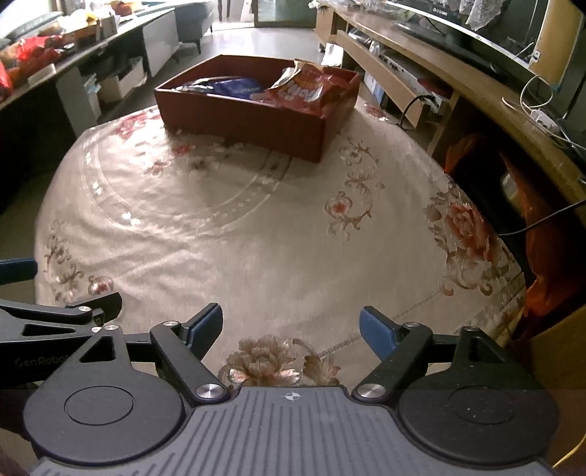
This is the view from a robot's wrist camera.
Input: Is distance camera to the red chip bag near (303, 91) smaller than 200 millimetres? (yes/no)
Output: no
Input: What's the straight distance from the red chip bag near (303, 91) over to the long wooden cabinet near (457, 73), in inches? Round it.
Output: roughly 12 inches
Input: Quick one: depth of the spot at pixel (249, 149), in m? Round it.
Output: 0.34 metres from the camera.
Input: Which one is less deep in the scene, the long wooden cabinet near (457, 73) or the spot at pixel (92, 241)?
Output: The spot at pixel (92, 241), by the look of it.
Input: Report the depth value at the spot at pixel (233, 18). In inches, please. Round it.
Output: Somewhere near 90 inches.
